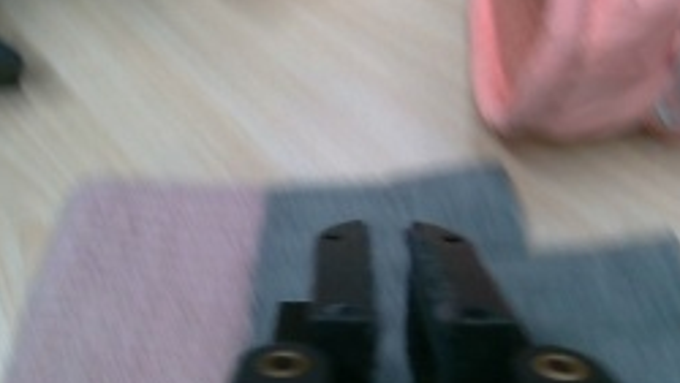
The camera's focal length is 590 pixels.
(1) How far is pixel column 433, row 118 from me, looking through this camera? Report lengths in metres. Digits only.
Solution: 0.182
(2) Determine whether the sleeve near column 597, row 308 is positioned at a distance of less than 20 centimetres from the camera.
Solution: yes
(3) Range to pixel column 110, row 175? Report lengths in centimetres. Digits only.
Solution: 18.4
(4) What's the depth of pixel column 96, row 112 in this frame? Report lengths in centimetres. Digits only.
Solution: 20.0
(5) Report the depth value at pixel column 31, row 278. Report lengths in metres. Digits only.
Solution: 0.167
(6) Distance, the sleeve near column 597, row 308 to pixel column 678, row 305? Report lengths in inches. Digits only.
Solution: 0.7
